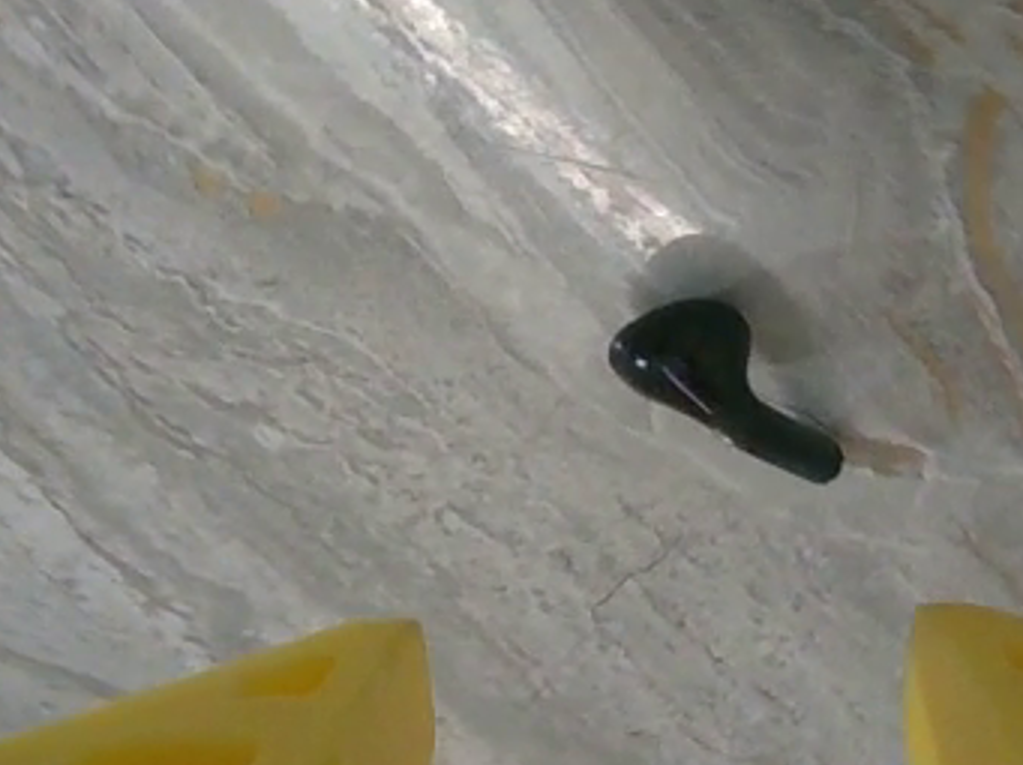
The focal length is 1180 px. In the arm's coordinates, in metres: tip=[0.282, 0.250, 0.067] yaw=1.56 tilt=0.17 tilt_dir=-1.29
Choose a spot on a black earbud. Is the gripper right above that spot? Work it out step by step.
Black earbud: pixel (682, 355)
Spot straight below the gripper: (730, 330)
Gap right in the picture ≈ -0.005 m
Gap up in the picture ≈ -0.002 m
Picture right, in the arm's axes = (cos(yaw), sin(yaw)) = (cos(1.56), sin(1.56)) = (0.011, 1.000)
Picture up, in the arm's axes = (-sin(yaw), cos(yaw)) = (-1.000, 0.011)
Move = gap right · picture right + gap up · picture up = -0.005 · (0.011, 1.000) + (-0.002) · (-1.000, 0.011) = (0.002, -0.005) m
Target = tip + move = (0.282, 0.250) + (0.002, -0.005) = (0.284, 0.245) m
Distance to move = √(0.002² + (-0.005)²) = 0.005 m
Lined up (within 0.02 m)? 0.005 < 0.02, so yes
